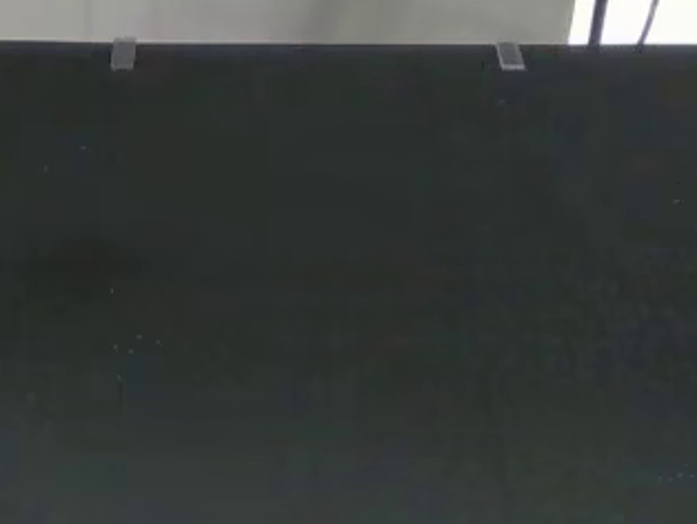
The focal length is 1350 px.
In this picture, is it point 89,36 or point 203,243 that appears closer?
point 203,243

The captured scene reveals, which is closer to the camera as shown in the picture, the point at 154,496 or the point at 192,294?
the point at 154,496

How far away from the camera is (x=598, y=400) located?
0.756 metres

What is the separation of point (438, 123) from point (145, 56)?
0.235m

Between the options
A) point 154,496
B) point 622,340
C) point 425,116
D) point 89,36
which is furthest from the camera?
point 89,36

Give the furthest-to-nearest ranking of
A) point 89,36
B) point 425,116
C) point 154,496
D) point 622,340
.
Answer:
point 89,36
point 425,116
point 622,340
point 154,496

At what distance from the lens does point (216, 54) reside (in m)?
1.056

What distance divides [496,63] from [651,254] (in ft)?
0.845

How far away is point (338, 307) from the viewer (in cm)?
81.0

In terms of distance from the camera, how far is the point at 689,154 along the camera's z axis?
3.198ft

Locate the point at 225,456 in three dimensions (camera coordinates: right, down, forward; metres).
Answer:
(-0.064, 0.101, 0.699)

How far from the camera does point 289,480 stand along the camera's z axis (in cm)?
68.9

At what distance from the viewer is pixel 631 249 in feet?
2.872

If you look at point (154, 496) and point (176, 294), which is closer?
point (154, 496)

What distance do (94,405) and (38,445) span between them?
41 millimetres

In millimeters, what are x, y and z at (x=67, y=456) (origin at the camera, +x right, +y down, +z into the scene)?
(-145, 101, 691)

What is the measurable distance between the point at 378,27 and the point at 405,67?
0.450m

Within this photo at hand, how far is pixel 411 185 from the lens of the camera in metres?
0.923

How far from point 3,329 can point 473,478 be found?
28.4cm

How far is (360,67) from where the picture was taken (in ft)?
3.445

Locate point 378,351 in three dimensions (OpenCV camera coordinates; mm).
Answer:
(17, 52, 778)

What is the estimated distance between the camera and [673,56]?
42.88 inches

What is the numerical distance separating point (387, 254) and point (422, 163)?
113mm
